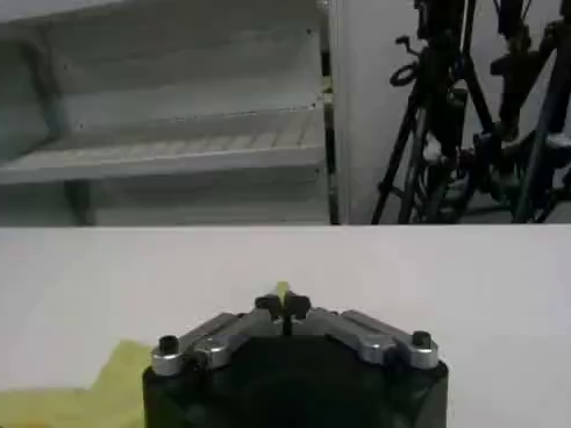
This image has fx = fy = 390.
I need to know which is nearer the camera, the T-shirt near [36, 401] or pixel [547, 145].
That would be the T-shirt near [36, 401].
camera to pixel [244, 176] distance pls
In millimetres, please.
1254 millimetres, roughly.
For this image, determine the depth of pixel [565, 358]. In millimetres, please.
Estimated at 213 millimetres.
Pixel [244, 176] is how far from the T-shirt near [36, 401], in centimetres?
105.5 centimetres
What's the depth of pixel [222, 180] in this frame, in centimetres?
Roughly 127.3 centimetres.
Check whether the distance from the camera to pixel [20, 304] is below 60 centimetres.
Yes.
